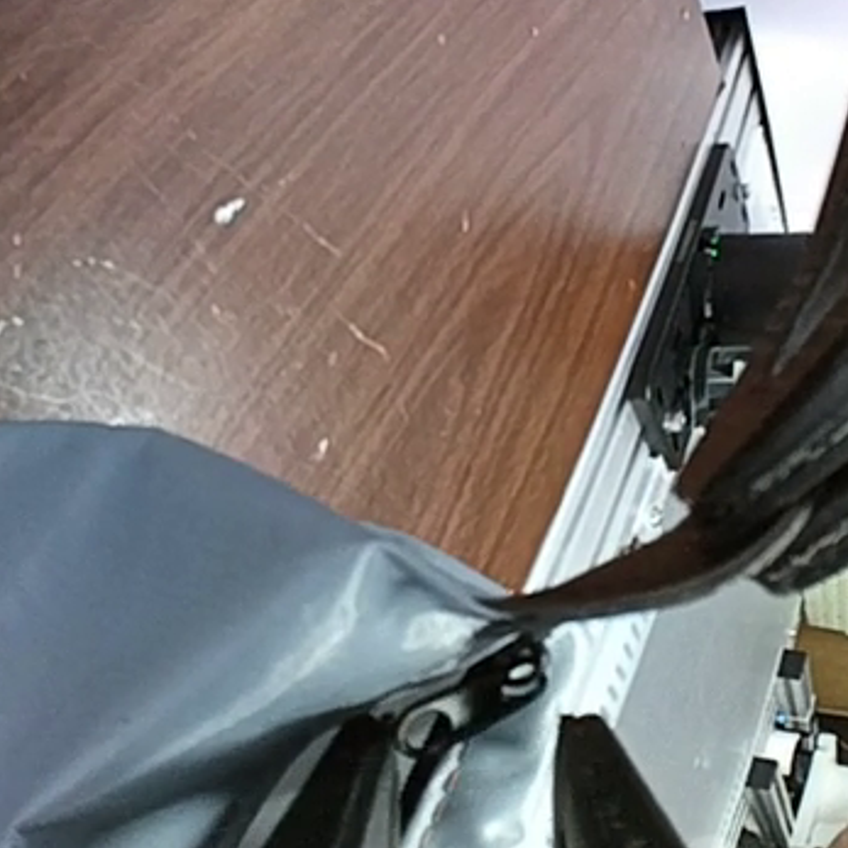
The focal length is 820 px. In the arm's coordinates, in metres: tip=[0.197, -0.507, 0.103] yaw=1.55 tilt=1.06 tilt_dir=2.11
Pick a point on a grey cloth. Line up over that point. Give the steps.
Grey cloth: at (64, 641)
Going straight down, the gripper lands at: (478, 751)
Gap right in the picture ≈ -0.034 m
Gap up in the picture ≈ 0.014 m
Picture right, in the arm's axes = (cos(yaw), sin(yaw)) = (cos(1.55), sin(1.55)) = (0.021, 1.000)
Picture up, in the arm's axes = (-sin(yaw), cos(yaw)) = (-1.000, 0.021)
Move = gap right × picture right + gap up × picture up = -0.034 × (0.021, 1.000) + 0.014 × (-1.000, 0.021) = (-0.015, -0.034) m
Target = tip + move = (0.197, -0.507) + (-0.015, -0.034) = (0.182, -0.541) m
Length of the move = √((-0.015)² + (-0.034)²) = 0.037 m
Lined up to begin with (within 0.02 m)? 0.037 ≥ 0.02, so no
